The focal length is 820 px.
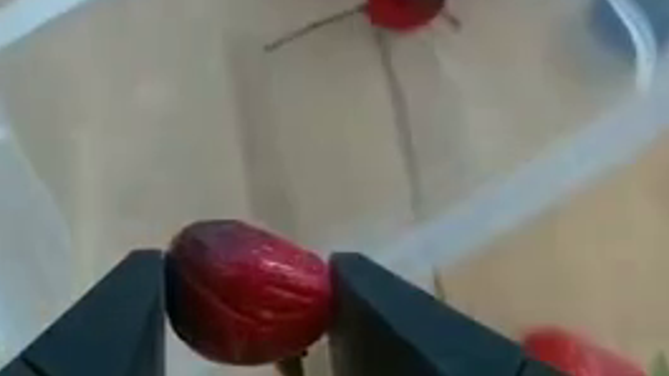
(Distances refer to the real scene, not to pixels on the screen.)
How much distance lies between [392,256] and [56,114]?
0.339 ft

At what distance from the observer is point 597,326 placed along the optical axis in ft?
0.758

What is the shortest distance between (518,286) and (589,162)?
0.042 meters

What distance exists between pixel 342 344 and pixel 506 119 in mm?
155

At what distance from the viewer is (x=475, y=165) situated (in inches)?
9.45

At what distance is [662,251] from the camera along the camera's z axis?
0.788 feet

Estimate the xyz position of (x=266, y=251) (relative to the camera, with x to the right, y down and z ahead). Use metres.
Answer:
(-0.008, 0.008, 0.099)

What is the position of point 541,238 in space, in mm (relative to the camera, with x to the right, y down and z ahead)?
(55, 13, 237)

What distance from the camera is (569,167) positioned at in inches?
9.57

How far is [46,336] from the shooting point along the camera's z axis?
75mm

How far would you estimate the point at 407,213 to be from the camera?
23.3 centimetres

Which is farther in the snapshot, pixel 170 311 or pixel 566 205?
pixel 566 205

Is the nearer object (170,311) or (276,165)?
(170,311)

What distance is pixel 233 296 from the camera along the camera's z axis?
0.309 feet

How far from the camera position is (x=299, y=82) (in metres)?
0.241

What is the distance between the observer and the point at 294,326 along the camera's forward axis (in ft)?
0.315

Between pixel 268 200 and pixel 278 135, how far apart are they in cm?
2.0

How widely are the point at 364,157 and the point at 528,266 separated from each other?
5.2 centimetres

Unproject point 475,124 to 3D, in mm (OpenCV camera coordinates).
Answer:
(39, -18, 243)

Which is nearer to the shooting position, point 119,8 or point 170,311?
point 170,311
